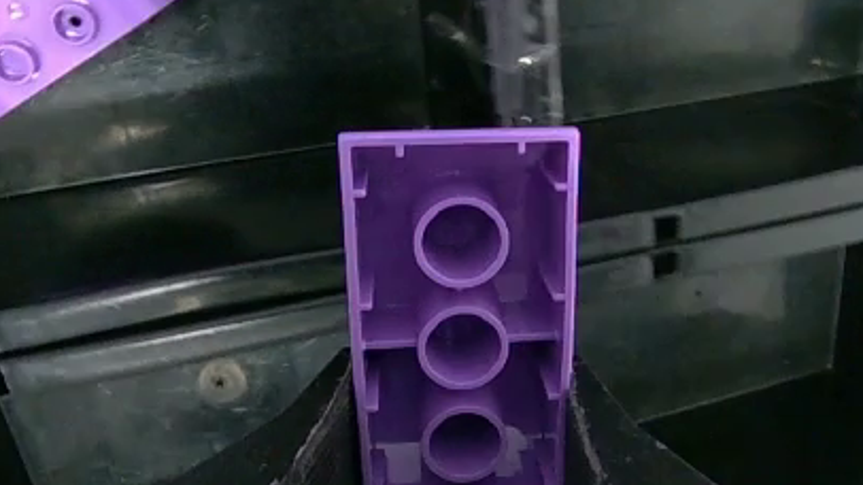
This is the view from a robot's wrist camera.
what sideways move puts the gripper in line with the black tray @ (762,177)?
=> right by 7.0 cm
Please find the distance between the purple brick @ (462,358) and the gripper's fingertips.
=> 1.2 cm
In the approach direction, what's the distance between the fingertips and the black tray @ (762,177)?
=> 7.0 cm
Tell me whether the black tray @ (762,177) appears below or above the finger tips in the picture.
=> above
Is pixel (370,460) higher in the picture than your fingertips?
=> no
